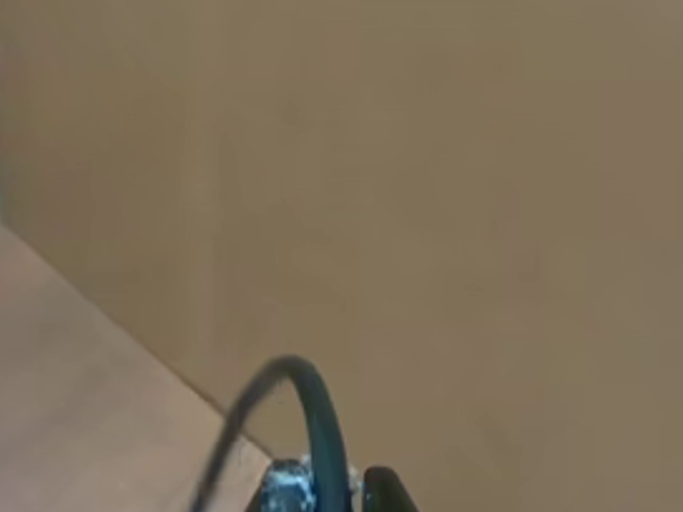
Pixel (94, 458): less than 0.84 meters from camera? Yes
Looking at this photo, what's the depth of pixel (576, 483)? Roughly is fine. 0.32 meters, roughly.
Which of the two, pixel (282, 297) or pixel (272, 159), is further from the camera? My answer is pixel (282, 297).
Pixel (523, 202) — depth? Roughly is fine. Roughly 0.26 meters from the viewpoint.
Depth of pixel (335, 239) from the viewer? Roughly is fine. It's 0.33 meters away.
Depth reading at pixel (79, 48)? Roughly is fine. Approximately 0.38 meters.
